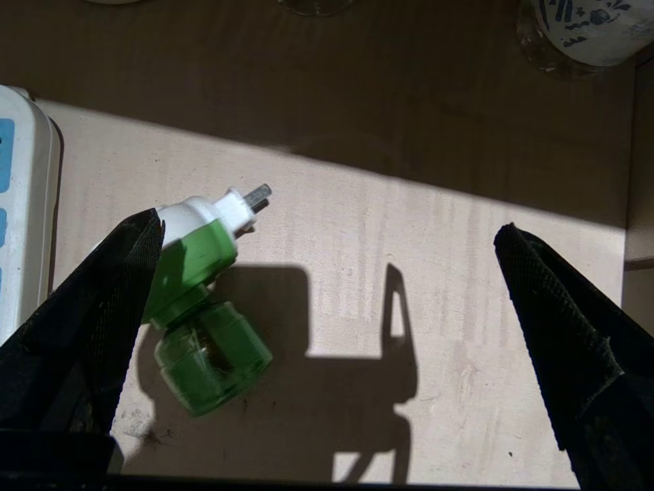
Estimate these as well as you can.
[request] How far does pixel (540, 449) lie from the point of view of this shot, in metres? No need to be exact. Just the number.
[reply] 0.24
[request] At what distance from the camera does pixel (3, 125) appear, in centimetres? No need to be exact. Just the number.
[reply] 20
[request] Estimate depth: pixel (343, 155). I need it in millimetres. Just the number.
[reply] 259
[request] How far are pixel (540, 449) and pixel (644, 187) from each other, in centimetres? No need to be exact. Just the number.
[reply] 16
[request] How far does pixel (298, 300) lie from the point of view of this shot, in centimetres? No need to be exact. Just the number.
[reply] 24
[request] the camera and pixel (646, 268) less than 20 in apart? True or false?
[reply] true
